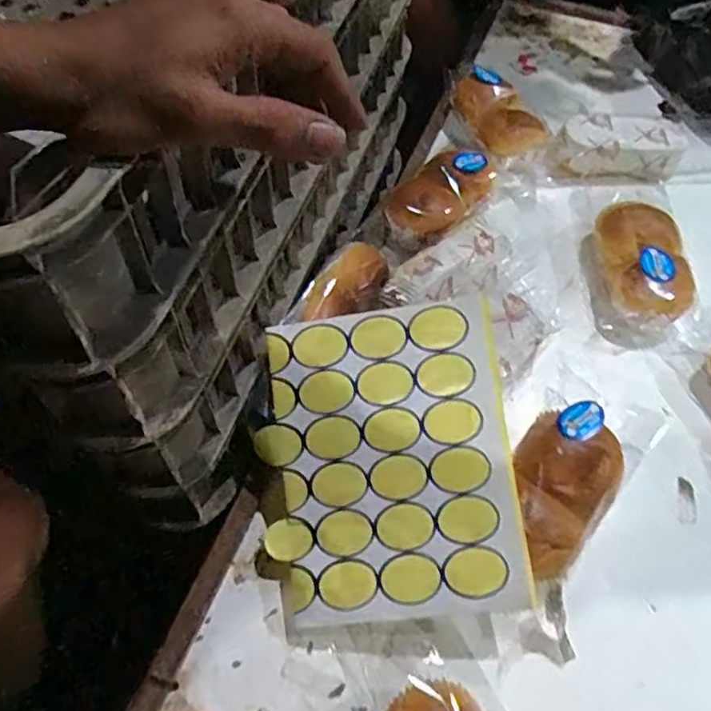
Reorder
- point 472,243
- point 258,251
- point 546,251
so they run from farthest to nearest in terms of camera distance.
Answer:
point 546,251 > point 472,243 > point 258,251

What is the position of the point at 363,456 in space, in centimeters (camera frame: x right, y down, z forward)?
(0.6, 7.4, 46.8)

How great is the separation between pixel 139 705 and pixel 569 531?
0.32 metres

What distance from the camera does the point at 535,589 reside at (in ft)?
1.42

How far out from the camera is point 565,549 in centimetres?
44.7

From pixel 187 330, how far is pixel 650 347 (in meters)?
0.42

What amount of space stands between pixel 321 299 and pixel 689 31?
590mm

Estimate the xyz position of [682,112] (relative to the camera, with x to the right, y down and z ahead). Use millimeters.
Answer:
(400, -298, 755)

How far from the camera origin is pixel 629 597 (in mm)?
472

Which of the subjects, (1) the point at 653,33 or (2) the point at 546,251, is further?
(1) the point at 653,33

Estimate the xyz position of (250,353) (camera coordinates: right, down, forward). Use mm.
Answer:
(-80, -2, 477)

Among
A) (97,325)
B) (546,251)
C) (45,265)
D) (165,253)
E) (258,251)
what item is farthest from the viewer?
(546,251)

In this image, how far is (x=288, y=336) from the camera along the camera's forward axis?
1.562 feet

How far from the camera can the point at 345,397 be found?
1.539 feet

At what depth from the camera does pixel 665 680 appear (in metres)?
0.45

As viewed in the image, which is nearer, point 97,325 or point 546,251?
point 97,325

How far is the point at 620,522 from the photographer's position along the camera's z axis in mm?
496

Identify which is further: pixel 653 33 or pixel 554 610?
pixel 653 33

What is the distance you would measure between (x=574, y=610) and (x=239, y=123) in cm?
41.0

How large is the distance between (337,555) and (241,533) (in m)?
0.09

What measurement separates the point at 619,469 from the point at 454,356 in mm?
147

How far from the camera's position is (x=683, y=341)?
56.9cm

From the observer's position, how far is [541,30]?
833 mm
